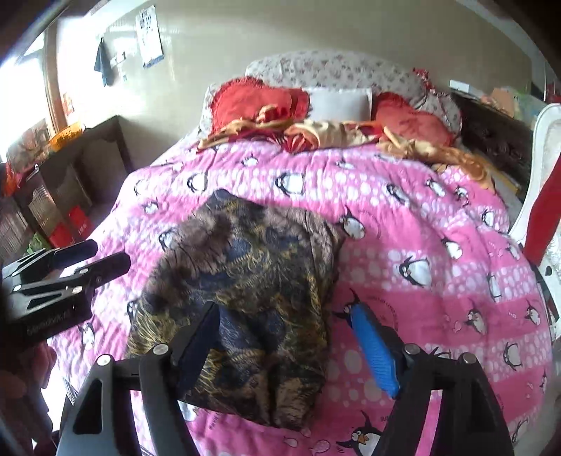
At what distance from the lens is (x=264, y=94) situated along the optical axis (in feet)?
2.337

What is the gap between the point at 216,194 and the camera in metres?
0.316

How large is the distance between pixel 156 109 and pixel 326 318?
66.86 inches

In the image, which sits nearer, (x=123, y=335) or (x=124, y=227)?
(x=123, y=335)

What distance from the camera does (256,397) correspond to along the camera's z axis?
13.9 cm

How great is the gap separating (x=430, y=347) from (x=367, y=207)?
21.9 cm

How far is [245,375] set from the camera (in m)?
0.153

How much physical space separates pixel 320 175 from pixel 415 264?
211mm

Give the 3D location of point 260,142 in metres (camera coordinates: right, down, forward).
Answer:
(-0.050, -0.248, 0.460)

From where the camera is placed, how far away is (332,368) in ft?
0.604

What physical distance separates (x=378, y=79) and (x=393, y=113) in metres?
0.192

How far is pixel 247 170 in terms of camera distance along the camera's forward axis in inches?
14.97

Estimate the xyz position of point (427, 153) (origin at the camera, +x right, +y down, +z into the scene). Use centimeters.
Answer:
(40.1, -26.3, 45.4)

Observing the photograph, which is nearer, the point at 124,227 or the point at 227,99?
the point at 124,227

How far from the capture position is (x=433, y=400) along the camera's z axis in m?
0.138

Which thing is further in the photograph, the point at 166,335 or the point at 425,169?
the point at 425,169

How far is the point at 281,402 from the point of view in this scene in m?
0.132

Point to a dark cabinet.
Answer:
[70,182]
